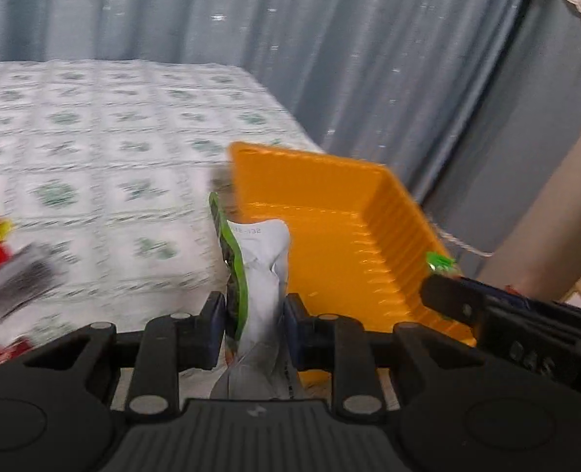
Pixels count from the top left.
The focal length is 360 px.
Q1. What depth does the camera see the spot at pixel <9, 265> at?
(A) 22.9 centimetres
(B) 41.2 centimetres
(C) 73.9 centimetres
A1. (A) 22.9 centimetres

Q2. What distance is the spot at pixel <327, 210> from the camera at?
(A) 205.8 centimetres
(B) 97.2 centimetres
(C) 435.6 centimetres
(D) 45.9 centimetres
A2. (D) 45.9 centimetres

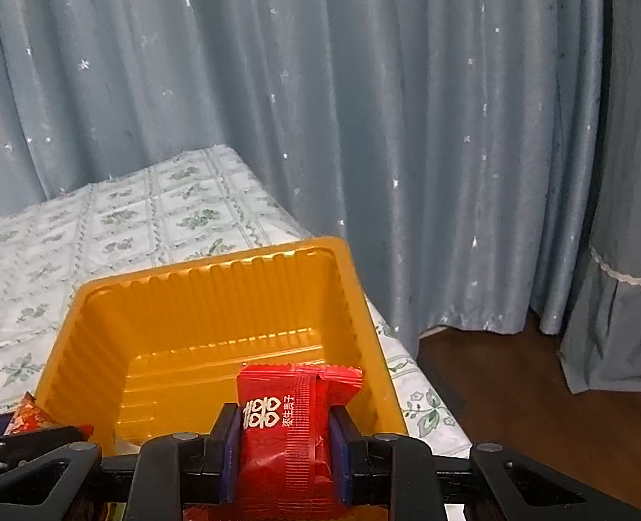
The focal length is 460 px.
Q3. What depth does the camera see the spot at pixel <593, 363> at?
(A) 233.3 centimetres
(B) 112.4 centimetres
(C) 54.1 centimetres
A3. (B) 112.4 centimetres

Q4. What distance is the spot at pixel <145, 9> from the camera at?
(A) 65.1 centimetres
(B) 103.0 centimetres
A4. (A) 65.1 centimetres

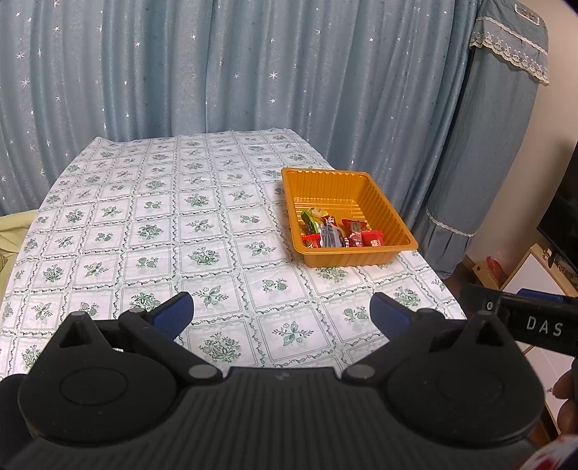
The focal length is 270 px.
Q5. What depth does the camera see the spot at pixel <206, 323> at?
(A) 95.0 centimetres
(B) 35.0 centimetres
(C) 57.7 centimetres
(D) 21.3 centimetres
A5. (B) 35.0 centimetres

Q6. What distance is the spot at pixel <471, 237> from the camera at?
(A) 259.8 centimetres
(B) 130.2 centimetres
A6. (B) 130.2 centimetres

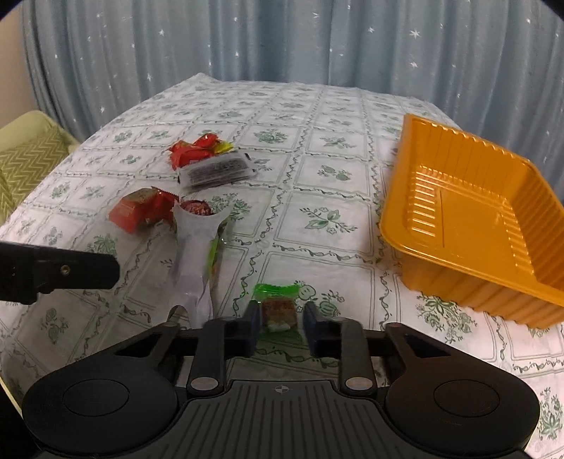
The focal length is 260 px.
Q7. What depth does the camera see the spot at pixel <115, 70> at?
(A) 74.9 centimetres
(B) 149.3 centimetres
A7. (A) 74.9 centimetres

Q8. What distance is the spot at pixel <415, 183> from the camera at?
(A) 28.5 centimetres
(B) 52.2 centimetres
A8. (A) 28.5 centimetres

